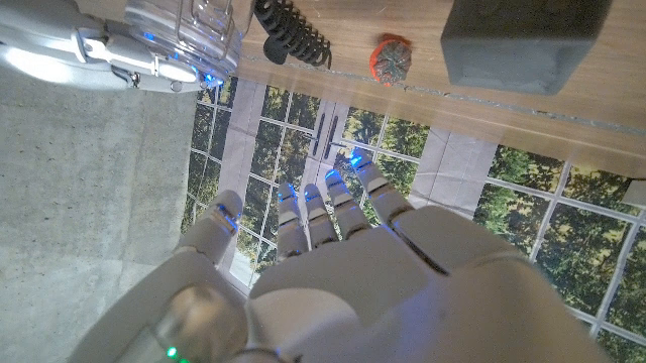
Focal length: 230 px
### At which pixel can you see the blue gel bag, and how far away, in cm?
I can't tell, because I don't see any blue gel bag.

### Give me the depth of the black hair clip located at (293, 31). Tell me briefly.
Roughly 24.2 cm from the viewpoint.

